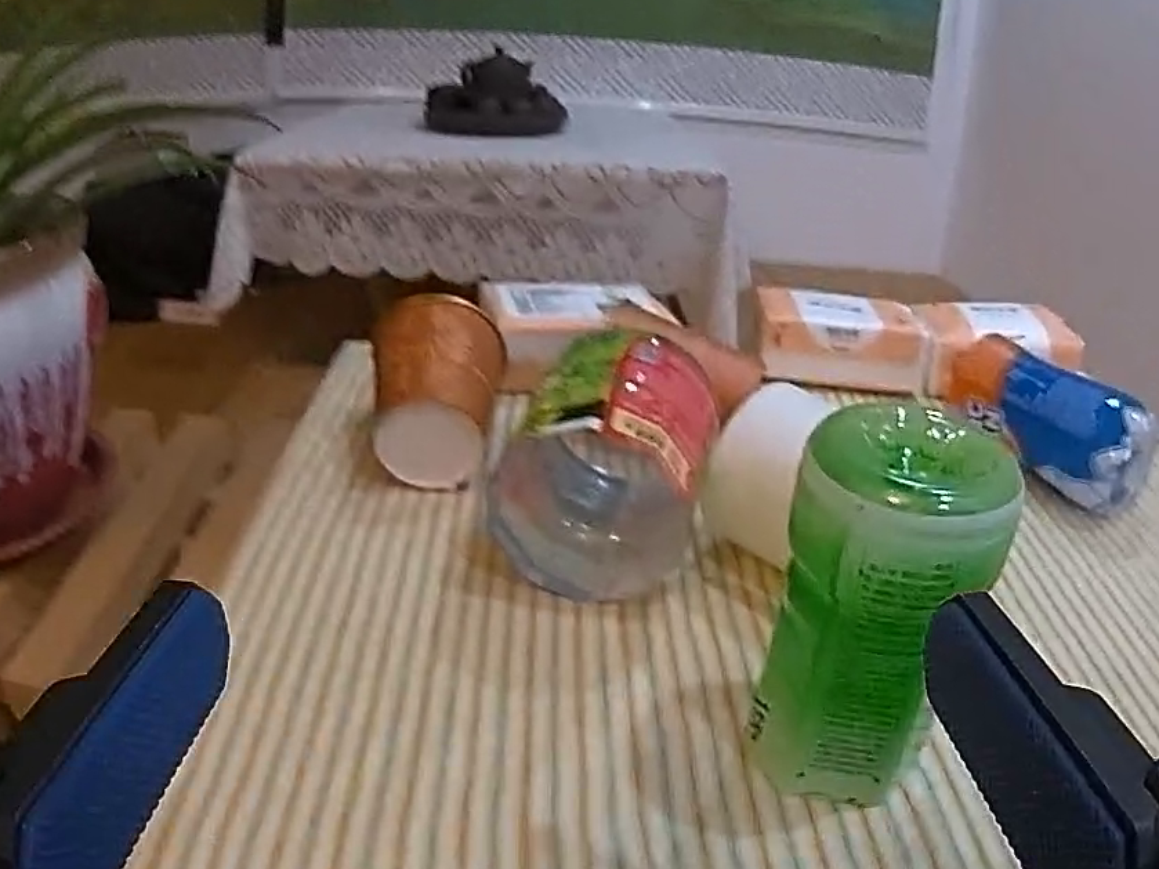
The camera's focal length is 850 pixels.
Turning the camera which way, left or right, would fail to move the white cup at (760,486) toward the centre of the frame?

Left

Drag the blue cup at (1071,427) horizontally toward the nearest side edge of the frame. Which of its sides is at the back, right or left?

Left

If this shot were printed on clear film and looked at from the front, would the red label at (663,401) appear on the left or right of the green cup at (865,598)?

Left

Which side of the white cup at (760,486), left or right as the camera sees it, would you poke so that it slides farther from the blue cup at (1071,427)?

Right

